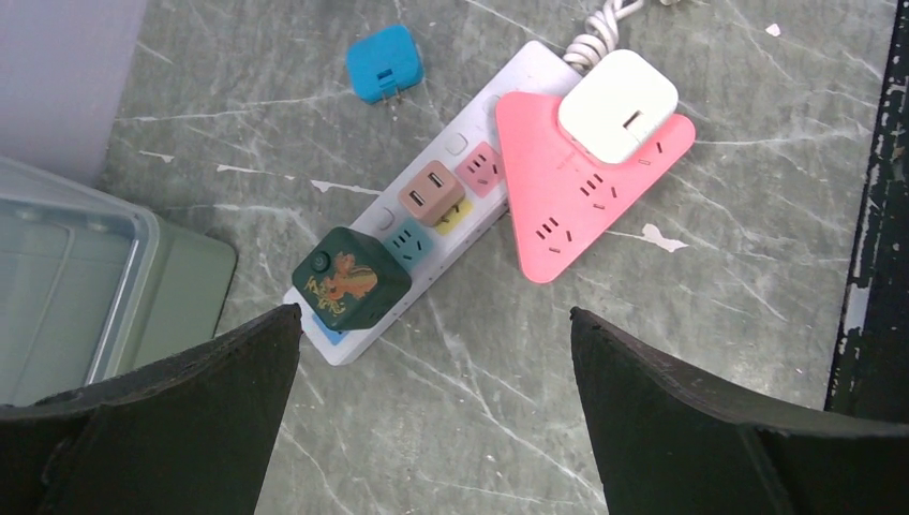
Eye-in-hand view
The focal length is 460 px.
If the grey-white adapter plug at (620, 104) were in the middle of the frame, which direction, left or right, would the camera turn to put the dark green cube at (352, 281) there instead?
left
Which side edge, right or left, would the grey-white adapter plug at (620, 104) leave the frame through if it took the shortest horizontal path out?
right
